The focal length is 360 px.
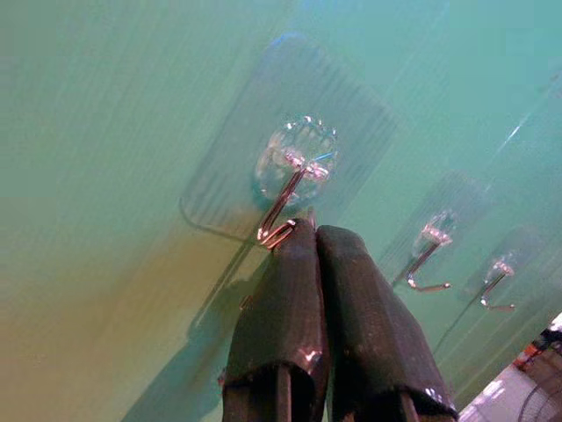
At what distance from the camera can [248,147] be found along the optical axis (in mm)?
88

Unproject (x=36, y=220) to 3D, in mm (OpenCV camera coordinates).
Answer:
(-50, 1, 71)

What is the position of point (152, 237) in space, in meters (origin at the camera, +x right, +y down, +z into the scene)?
(-0.033, 0.006, 0.088)

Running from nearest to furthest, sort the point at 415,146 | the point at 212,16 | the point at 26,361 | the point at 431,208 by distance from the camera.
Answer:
the point at 212,16 → the point at 26,361 → the point at 415,146 → the point at 431,208

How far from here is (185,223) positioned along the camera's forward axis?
9.0 cm

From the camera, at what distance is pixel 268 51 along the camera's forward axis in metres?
0.077

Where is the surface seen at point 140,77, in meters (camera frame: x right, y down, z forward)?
(-0.027, -0.026, 0.068)

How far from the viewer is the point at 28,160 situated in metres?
0.065

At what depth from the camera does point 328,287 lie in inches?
2.96

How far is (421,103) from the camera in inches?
4.27

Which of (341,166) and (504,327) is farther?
(504,327)

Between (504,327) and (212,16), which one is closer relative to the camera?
(212,16)

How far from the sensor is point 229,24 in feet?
0.231

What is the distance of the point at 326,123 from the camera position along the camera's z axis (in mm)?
95

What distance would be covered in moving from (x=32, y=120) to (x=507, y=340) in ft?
1.348

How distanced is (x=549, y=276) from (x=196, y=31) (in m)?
0.330

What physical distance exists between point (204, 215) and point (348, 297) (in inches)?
1.72

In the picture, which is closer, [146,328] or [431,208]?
[146,328]

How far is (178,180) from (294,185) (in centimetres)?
3.3

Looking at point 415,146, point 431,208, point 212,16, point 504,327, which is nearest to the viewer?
point 212,16

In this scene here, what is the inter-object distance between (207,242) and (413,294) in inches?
4.84

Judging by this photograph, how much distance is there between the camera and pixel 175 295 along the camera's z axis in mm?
102

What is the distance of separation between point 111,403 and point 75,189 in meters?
0.077
